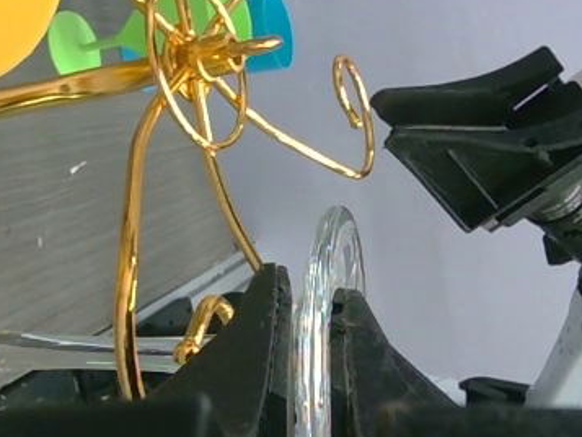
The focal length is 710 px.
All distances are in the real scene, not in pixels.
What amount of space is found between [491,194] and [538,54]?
100 millimetres

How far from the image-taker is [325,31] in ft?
2.931

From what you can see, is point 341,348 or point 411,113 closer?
point 341,348

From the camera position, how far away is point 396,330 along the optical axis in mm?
948

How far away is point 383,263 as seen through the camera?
3.075ft

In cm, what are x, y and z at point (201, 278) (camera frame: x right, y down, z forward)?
(-10.5, 7.1, 85.3)

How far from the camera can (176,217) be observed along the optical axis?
2.684 ft

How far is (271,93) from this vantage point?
936mm

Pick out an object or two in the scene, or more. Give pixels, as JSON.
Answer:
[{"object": "stem", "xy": [51, 343]}]

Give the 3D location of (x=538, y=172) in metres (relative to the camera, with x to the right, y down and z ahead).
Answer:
(0.145, -0.027, 0.403)

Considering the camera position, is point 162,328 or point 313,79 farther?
point 313,79

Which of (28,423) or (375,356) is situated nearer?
(28,423)

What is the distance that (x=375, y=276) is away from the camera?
3.099 feet

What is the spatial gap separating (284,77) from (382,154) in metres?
0.164

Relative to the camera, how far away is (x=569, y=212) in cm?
44.3

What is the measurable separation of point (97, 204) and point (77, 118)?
8.3cm

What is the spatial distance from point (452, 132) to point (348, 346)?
31.3cm

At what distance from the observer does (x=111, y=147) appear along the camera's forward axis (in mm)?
718
